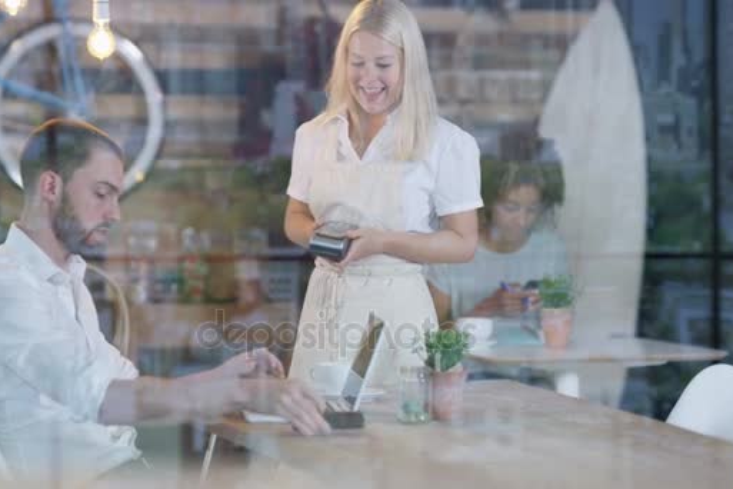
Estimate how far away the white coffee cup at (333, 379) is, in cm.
286.5
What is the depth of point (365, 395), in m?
2.910
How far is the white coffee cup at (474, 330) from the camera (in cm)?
457.4
